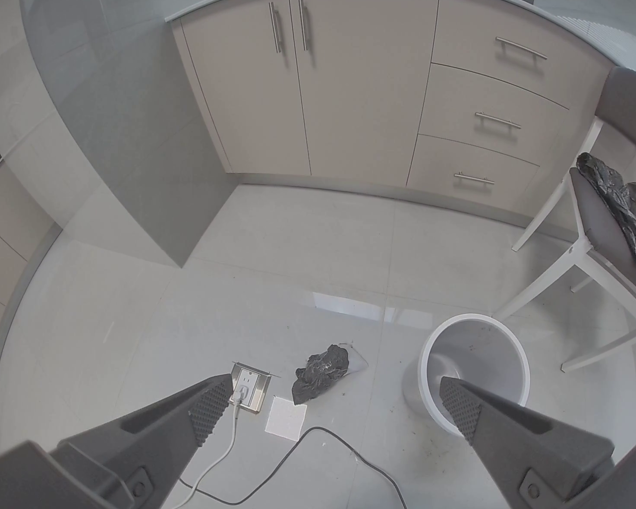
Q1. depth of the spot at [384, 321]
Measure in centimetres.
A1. Roughly 62.5 centimetres

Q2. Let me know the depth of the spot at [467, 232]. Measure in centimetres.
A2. Roughly 79.0 centimetres

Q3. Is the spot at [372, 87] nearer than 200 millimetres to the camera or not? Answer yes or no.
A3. No

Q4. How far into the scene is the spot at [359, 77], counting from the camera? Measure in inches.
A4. Roughly 21.2 inches

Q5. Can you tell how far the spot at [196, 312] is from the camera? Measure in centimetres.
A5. Roughly 70.1 centimetres

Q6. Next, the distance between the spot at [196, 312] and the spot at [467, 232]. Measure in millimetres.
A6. Roughly 1065 millimetres

